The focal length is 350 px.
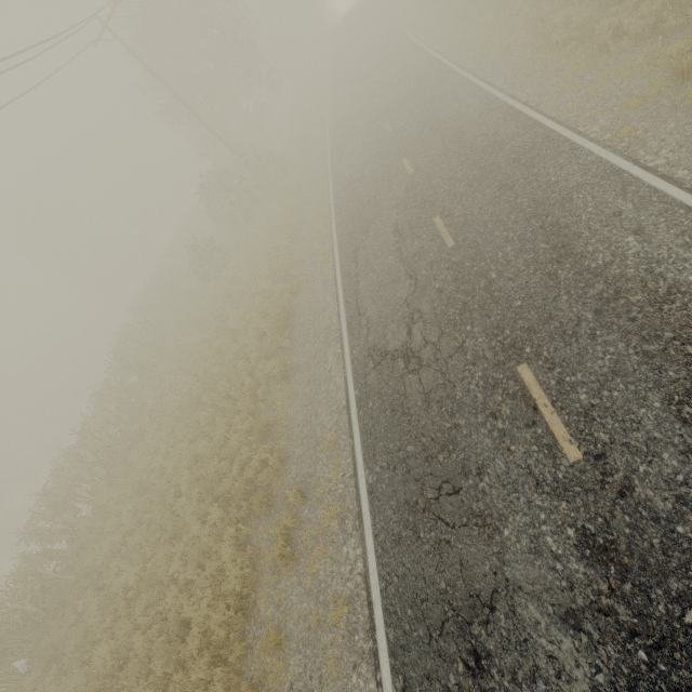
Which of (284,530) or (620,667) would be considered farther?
(284,530)

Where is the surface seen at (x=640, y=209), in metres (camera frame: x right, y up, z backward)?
(5.41, 2.51, -6.35)

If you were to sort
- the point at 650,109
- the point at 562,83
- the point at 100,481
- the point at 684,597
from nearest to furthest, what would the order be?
the point at 684,597 → the point at 650,109 → the point at 562,83 → the point at 100,481

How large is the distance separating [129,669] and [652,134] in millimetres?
16400

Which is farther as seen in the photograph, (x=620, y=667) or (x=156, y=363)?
(x=156, y=363)

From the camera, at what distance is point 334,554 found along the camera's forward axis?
6637mm

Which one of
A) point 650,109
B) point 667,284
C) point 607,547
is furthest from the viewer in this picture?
point 650,109

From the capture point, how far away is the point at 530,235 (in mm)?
7527

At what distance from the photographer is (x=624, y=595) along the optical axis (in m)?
3.88

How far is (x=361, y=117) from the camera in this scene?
19.9m

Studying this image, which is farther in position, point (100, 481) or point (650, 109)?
point (100, 481)

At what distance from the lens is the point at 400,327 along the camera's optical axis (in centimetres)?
852

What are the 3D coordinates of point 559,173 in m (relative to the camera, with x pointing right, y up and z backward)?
(4.97, 4.01, -8.05)

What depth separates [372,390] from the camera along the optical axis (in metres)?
8.03

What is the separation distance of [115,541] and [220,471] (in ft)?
16.1

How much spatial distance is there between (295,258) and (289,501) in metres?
10.0

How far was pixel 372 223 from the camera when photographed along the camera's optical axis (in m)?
12.3

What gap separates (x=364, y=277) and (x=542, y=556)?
322 inches

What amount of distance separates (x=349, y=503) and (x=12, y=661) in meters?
14.0

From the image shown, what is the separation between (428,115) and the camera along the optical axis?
563 inches

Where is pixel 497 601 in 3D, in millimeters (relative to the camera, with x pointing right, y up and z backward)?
(1996, -3360, -4547)

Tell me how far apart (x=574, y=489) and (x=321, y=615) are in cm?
477
